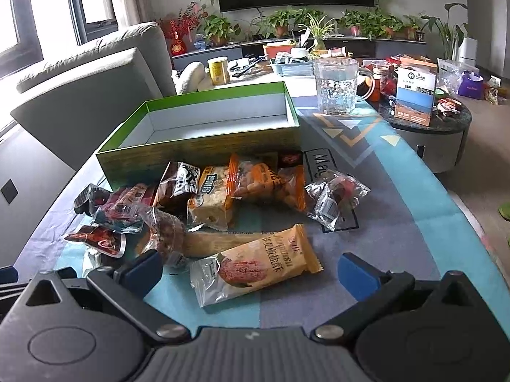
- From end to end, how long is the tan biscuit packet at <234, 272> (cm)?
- 10.9 centimeters.
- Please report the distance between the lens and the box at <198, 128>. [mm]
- 505 millimeters.
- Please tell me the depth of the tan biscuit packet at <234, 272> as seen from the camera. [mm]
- 220 millimeters.
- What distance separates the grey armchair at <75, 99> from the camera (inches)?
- 26.5 inches.
